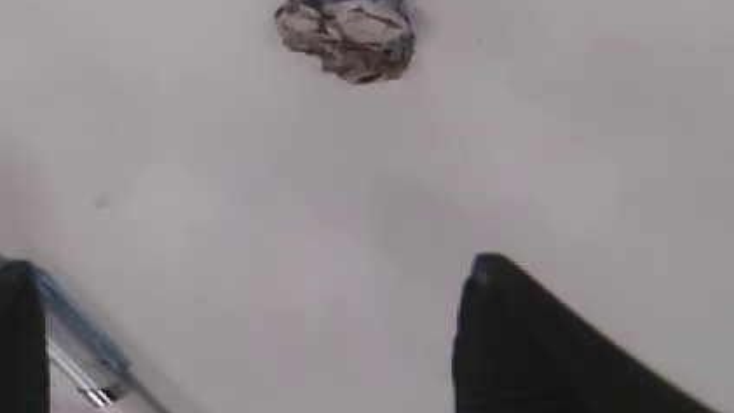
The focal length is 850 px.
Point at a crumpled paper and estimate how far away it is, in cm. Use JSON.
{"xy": [349, 20], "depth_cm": 21.6}
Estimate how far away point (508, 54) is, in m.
0.23
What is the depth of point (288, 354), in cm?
25.4
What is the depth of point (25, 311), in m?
0.11
